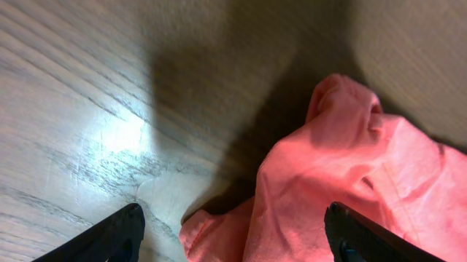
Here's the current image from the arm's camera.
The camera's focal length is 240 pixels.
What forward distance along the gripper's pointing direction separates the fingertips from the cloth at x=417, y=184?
Approximately 2.9 in
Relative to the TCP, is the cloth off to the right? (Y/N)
Y
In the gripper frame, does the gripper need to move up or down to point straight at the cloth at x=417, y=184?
Down
